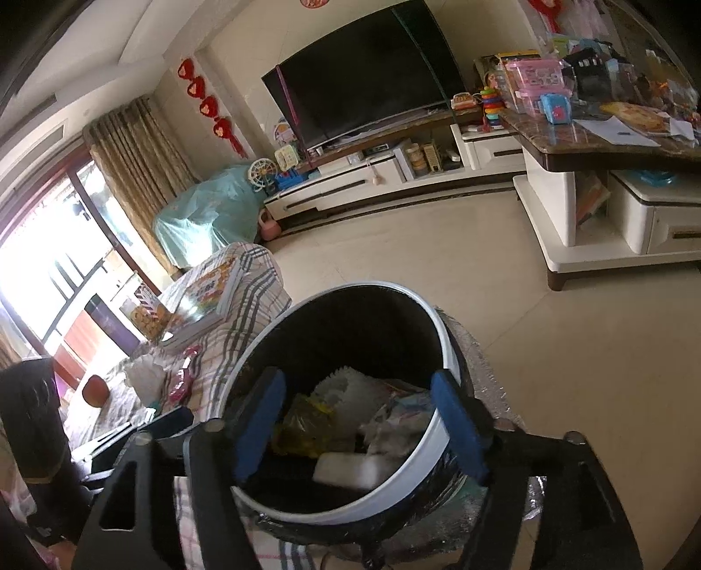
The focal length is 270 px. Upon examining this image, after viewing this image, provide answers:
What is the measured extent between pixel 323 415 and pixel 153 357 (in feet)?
1.420

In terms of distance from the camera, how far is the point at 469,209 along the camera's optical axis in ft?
4.031

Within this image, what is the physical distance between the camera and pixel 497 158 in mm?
1134

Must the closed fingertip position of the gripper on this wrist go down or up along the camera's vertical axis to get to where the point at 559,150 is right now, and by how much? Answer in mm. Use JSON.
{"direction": "up", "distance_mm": 380}

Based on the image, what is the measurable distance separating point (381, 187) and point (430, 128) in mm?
491

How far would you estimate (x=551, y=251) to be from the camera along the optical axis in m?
0.655

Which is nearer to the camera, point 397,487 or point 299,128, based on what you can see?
point 397,487

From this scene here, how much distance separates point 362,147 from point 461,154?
58.3 centimetres

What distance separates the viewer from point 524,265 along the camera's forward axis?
2.667 ft

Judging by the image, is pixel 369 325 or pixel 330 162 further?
pixel 330 162

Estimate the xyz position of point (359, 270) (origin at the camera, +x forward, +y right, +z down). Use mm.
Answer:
(1279, 20, -149)

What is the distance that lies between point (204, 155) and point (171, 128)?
0.638 meters

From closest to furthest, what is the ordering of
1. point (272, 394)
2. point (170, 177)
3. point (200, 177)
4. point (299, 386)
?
point (272, 394), point (299, 386), point (170, 177), point (200, 177)

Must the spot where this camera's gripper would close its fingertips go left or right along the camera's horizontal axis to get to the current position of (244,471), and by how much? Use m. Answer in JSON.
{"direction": "left", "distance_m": 0.038}

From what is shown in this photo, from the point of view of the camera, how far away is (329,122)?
147.5cm

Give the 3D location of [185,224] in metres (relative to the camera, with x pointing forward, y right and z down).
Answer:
(1.833, -1.396, -0.631)

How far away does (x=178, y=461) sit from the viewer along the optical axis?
0.064 meters

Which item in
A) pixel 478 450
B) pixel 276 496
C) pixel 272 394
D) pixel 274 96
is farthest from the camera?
pixel 274 96

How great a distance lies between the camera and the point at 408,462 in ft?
0.366

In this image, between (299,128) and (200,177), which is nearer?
(299,128)

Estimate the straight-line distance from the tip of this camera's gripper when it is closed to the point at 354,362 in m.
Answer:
0.156

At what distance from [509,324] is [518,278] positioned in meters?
0.200

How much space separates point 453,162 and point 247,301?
4.801 ft

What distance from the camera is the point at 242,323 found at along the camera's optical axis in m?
0.357

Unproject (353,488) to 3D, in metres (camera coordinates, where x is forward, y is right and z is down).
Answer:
(0.156, -0.002, 0.130)

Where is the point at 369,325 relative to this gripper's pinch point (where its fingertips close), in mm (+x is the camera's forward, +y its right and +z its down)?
(128, 12, -13)

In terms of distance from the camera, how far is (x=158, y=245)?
2051mm
